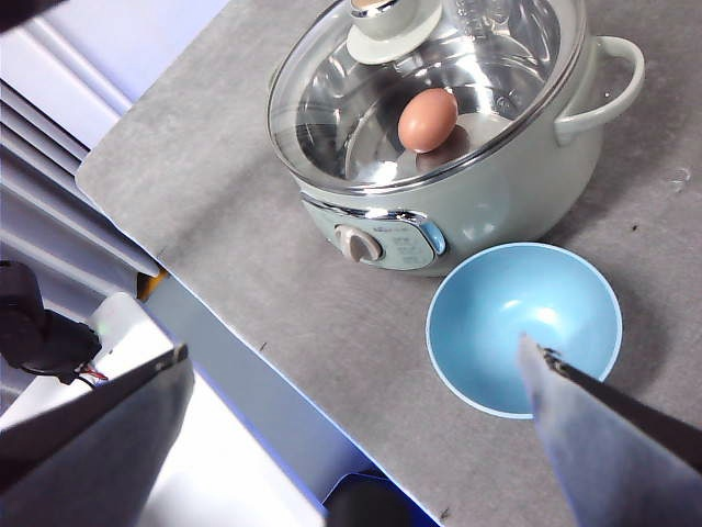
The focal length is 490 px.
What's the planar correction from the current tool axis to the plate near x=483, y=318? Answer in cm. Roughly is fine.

right 9 cm / down 10 cm

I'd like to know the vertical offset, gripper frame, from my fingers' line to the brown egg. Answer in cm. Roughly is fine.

up 4 cm

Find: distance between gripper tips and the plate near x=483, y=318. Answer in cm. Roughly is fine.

26 cm

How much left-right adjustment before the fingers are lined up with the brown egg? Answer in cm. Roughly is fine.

right 6 cm

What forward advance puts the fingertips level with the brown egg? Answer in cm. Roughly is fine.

29 cm

